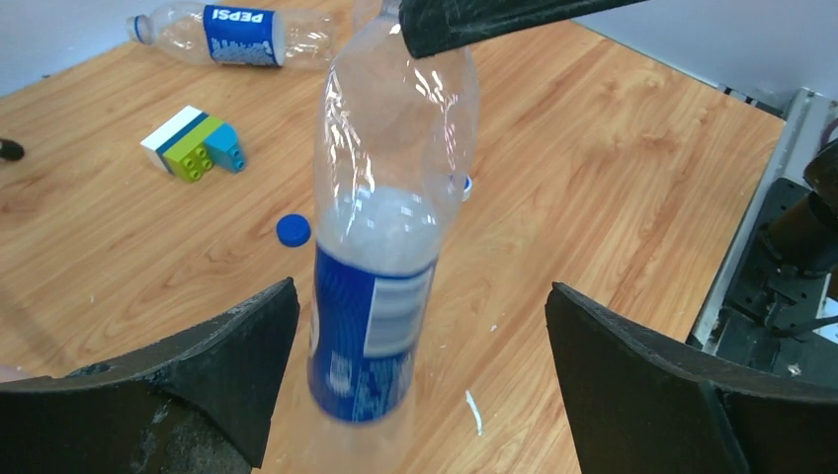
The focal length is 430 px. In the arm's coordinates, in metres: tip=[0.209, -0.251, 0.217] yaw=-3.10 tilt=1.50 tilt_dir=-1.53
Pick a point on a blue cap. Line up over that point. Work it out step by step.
Blue cap: at (292, 226)
Spot straight below the gripper: (422, 290)
Gap right in the image ≈ -0.112 m
Gap up in the image ≈ 0.162 m
Image right, in the arm's axes = (cos(yaw), sin(yaw)) = (cos(-3.10), sin(-3.10)) = (-0.999, -0.042)
Image up, in the arm's axes = (-sin(yaw), cos(yaw)) = (0.042, -0.999)
Move = gap right · image right + gap up · image up = -0.112 · (-0.999, -0.042) + 0.162 · (0.042, -0.999) = (0.119, -0.157) m
New position = tip + move = (0.209, -0.251) + (0.119, -0.157) = (0.328, -0.408) m
Distance to move = √(0.119² + (-0.157)²) = 0.197 m
Lined up before the move (within 0.02 m)? 0.197 ≥ 0.02, so no
